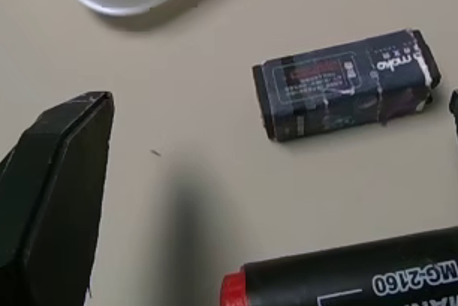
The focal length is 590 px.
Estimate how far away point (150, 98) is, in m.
0.157
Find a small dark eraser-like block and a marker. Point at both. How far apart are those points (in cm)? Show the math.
Small dark eraser-like block: at (346, 81), depth: about 13.7 cm
Marker: at (395, 287), depth: about 11.4 cm
Difference in the image plane: about 4.0 cm
Depth difference = 13.7 - 11.4 = 2.3 cm
Distance = sqrt(difference in the image plane^2 + depth difference^2) = sqrt(4.0^2 + 2.3^2) = 4.6 cm
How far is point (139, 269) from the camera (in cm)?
13.6
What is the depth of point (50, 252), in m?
0.085
